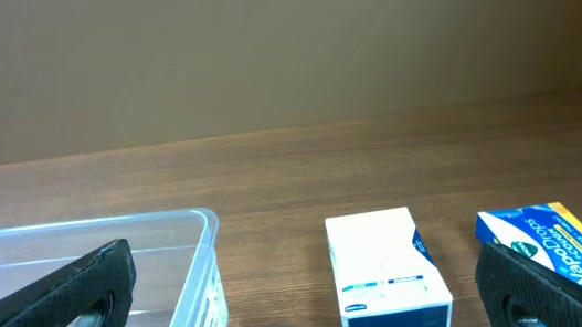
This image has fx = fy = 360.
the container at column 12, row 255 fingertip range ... 306 millimetres
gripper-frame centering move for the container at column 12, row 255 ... 237 millimetres to the left, then 136 millimetres down
